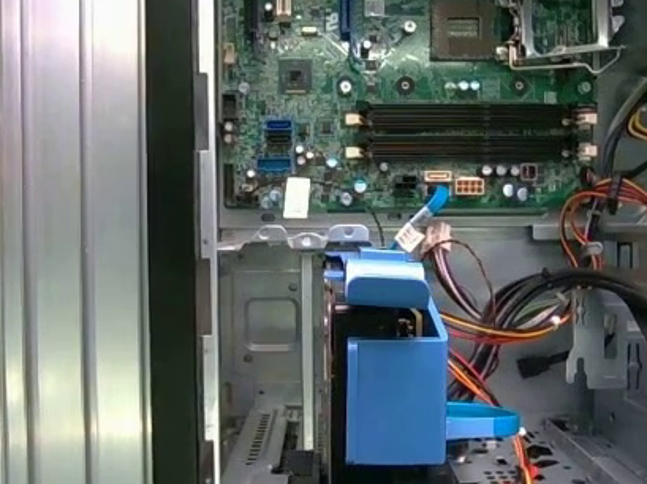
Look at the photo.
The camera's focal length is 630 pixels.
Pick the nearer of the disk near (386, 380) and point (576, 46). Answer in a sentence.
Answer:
In this photo, of the disk near (386, 380) and point (576, 46), the one closer to the camera is the disk near (386, 380).
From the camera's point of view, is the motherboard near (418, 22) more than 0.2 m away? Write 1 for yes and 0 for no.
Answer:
1
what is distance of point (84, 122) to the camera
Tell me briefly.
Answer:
Point (84, 122) sits 0.429 m from the camera.
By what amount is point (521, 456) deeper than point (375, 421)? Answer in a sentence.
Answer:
From the viewpoint, point (521, 456) is farther than point (375, 421) by approximately 0.206 m.
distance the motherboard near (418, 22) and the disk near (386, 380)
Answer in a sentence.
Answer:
The distance separating the motherboard near (418, 22) and the disk near (386, 380) is roughly 0.332 m.
